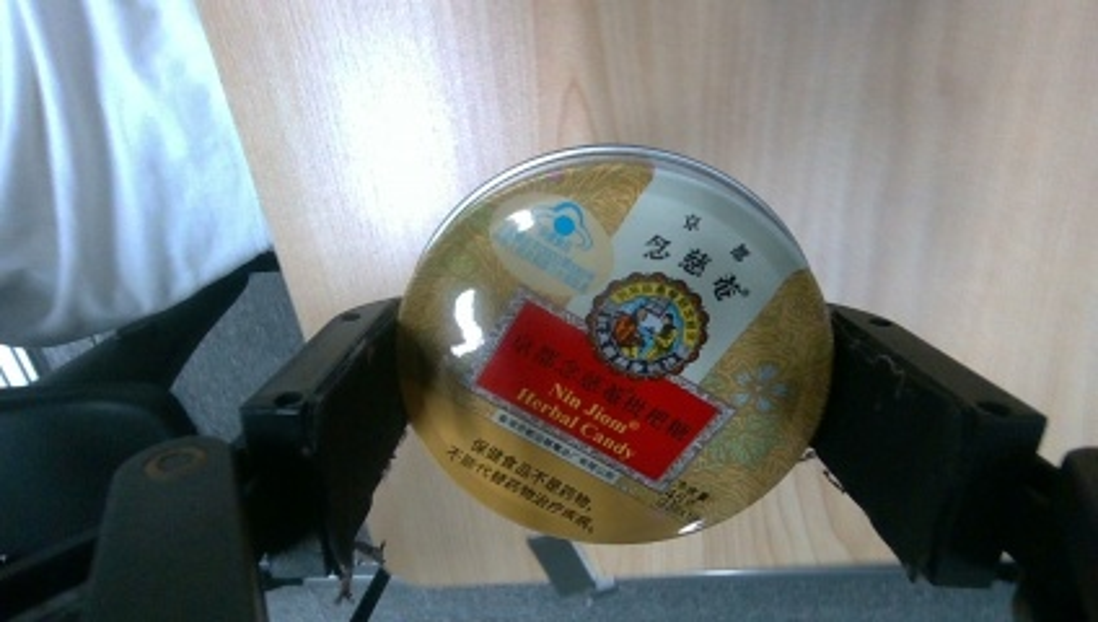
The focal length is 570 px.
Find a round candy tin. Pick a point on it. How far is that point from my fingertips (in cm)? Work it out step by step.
Where the fingertips would meet: pixel (592, 343), depth ≈ 11.2 cm
Round candy tin: pixel (615, 351), depth ≈ 8.3 cm
Ahead = object depth - fingertip depth = 8.3 - 11.2 = -2.9 cm
Right of the fingertips ≈ 0.1 cm
Down from the fingertips ≈ -0.1 cm
Distance = sqrt(ahead^2 + right^2 + down^2) = sqrt((-2.9)^2 + 0.1^2 + (-0.1)^2) = 2.9 cm
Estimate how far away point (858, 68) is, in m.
0.186
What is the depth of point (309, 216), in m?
0.216
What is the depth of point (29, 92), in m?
0.201
